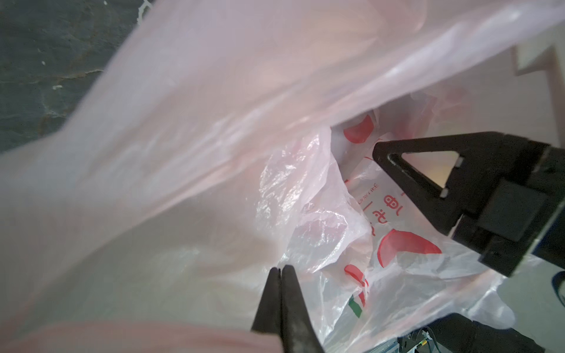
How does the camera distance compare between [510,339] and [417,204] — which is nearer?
[417,204]

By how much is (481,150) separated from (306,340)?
14.7 cm

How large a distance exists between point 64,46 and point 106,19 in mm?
33

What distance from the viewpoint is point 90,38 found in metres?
0.139

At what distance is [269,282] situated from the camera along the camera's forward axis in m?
0.080

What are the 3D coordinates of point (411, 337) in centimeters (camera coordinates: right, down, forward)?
(23.4, 28.6, 35.6)

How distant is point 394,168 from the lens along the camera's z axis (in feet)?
0.519

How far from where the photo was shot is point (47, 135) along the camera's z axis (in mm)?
130

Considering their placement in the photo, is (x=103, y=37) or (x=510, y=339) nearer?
(x=103, y=37)

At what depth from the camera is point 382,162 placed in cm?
16.2

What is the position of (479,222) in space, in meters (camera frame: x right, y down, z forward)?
(0.125, 0.032, 0.125)

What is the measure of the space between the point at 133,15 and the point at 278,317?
0.688 feet

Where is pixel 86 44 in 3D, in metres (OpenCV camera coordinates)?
(-0.137, -0.081, 0.138)

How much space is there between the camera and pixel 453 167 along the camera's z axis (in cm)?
13.5

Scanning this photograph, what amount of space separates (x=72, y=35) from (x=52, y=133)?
6.3 centimetres

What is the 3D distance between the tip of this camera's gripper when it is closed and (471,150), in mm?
140

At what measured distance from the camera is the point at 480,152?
12.4 centimetres

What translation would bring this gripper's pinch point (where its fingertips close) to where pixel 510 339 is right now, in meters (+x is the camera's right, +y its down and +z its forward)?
(0.342, 0.189, 0.202)

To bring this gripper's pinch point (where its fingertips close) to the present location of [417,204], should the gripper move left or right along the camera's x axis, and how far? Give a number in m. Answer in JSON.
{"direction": "right", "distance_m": 0.104}

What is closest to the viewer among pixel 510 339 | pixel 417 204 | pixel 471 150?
pixel 471 150

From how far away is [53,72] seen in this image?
130 millimetres

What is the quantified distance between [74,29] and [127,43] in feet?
0.094

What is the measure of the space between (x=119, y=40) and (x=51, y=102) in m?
0.060

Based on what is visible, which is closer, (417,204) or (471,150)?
(471,150)

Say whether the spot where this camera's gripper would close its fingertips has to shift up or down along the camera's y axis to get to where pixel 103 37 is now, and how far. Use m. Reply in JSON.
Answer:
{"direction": "up", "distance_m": 0.139}

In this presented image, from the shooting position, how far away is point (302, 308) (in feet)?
0.223

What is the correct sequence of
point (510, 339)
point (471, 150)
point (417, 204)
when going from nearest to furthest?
point (471, 150) → point (417, 204) → point (510, 339)
